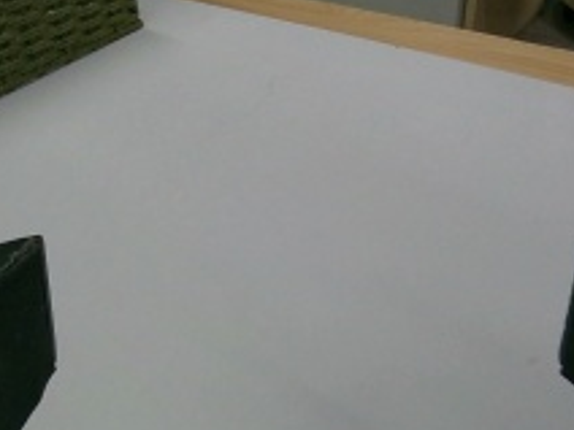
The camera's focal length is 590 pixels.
how far is pixel (345, 193) from pixel (296, 163) in real life
Give it in m.
Approximately 0.041m.

how far is pixel (174, 271) from pixel (190, 393) in real life
Give it in m.
Approximately 0.071m.

how far is pixel (347, 106) from pixel (98, 139) in real life
Give it in m.
Approximately 0.167m.

closer one? pixel (347, 106) / pixel (345, 193)
Pixel (345, 193).

Depth estimate for pixel (296, 163), please. Give it in m.
Approximately 0.350m.

